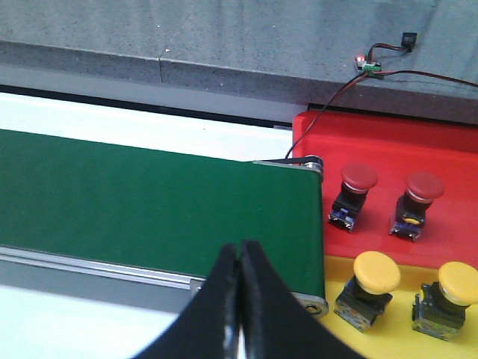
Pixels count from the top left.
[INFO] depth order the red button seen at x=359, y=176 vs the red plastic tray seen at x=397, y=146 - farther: The red plastic tray
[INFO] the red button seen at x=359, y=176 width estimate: 3.7 cm
